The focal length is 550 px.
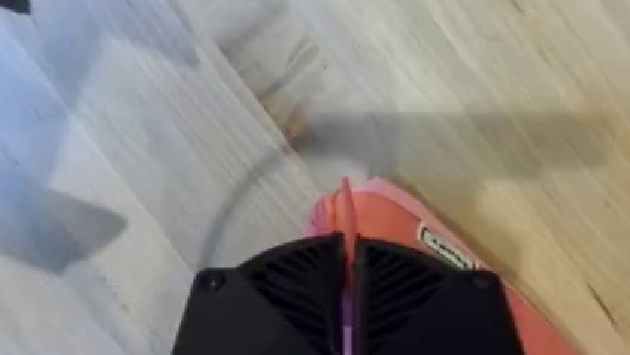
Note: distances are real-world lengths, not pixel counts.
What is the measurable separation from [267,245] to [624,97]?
0.217 metres

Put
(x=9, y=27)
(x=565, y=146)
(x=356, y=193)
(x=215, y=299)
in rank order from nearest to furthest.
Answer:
(x=215, y=299) < (x=356, y=193) < (x=565, y=146) < (x=9, y=27)

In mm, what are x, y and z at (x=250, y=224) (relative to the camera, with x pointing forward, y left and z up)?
(320, 38, -28)

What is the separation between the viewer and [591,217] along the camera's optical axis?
30.1 centimetres

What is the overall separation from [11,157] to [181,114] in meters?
0.105

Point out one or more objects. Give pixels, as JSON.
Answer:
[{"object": "bag", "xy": [381, 228]}]

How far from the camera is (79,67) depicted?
32.4 cm

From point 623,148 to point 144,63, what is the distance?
10.79 inches

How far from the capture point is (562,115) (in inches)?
11.77

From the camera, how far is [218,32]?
31.4cm

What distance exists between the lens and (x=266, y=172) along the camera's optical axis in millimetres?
317

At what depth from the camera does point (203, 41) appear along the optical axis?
1.035 feet

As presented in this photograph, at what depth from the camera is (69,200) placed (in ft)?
1.081

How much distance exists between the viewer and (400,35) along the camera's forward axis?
12.00 inches

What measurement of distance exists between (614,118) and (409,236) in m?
0.144

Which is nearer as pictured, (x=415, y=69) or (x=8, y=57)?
(x=415, y=69)

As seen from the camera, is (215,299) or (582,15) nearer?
(215,299)

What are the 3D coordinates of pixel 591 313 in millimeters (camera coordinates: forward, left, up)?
(304, -159, -79)
